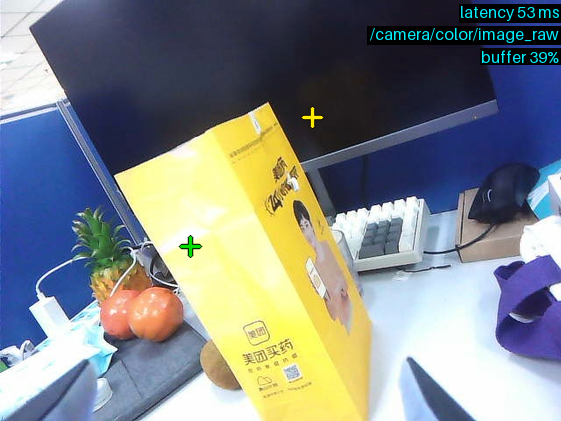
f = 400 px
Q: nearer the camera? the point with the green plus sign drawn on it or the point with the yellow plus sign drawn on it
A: point with the green plus sign drawn on it
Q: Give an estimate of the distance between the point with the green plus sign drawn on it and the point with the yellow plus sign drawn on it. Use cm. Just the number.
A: 29.7
